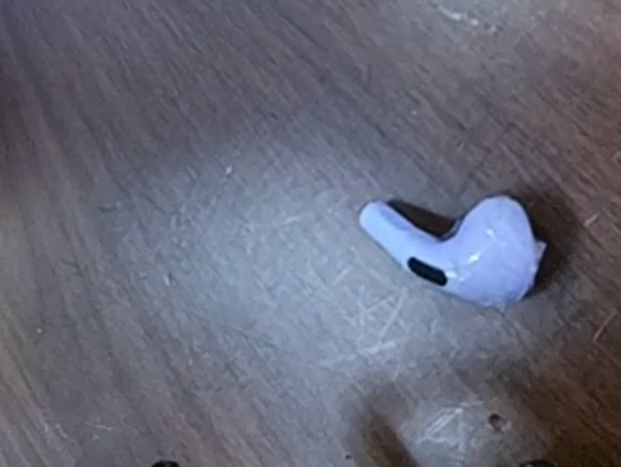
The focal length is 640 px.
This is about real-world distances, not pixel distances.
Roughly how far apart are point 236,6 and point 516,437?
10.4 centimetres

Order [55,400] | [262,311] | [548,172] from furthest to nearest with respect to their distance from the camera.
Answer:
[55,400], [262,311], [548,172]

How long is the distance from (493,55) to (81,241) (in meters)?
0.115

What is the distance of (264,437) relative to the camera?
13.1 cm

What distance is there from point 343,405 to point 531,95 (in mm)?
67

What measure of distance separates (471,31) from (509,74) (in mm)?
11

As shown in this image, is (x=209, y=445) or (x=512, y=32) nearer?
(x=512, y=32)

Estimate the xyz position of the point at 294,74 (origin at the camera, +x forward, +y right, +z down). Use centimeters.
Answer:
(12.5, -0.3, -3.2)

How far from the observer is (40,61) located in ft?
0.576

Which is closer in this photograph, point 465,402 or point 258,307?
point 465,402

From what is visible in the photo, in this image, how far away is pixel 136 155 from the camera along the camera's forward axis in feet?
0.495

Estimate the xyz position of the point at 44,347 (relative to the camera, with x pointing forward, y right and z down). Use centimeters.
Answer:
(17.4, -7.7, 3.4)

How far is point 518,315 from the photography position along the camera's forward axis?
0.102 meters

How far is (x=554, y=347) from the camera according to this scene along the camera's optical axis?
0.324 ft

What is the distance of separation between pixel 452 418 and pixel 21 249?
0.442 feet

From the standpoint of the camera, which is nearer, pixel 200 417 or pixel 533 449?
pixel 533 449

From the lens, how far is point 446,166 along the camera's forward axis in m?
0.109

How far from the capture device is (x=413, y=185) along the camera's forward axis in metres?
0.112

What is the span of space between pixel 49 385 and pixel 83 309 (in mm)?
30

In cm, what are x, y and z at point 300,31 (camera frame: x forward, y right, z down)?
(12.5, -0.2, -4.1)

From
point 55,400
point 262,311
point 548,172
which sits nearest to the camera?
point 548,172

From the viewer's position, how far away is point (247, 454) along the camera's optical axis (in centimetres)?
13.4

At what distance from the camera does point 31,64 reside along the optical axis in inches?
7.02
